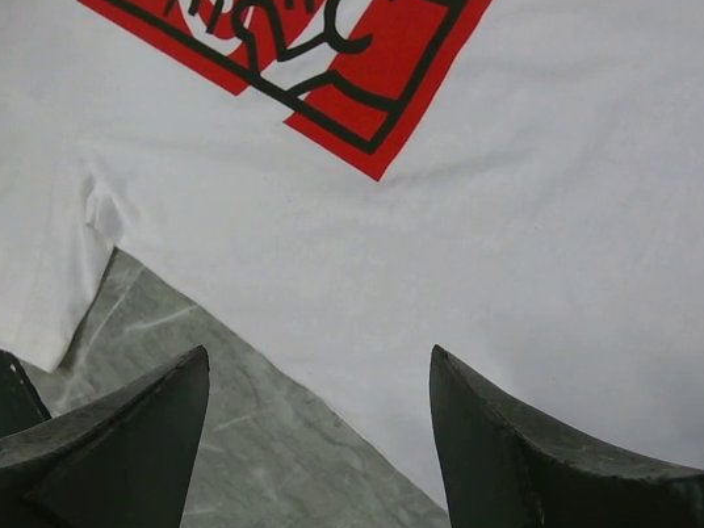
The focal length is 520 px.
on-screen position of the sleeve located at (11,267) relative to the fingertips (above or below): above
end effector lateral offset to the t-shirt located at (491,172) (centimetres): 8.0 to the right
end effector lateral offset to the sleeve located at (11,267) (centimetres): 24.1 to the left
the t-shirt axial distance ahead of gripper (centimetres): 12.4
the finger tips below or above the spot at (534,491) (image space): above
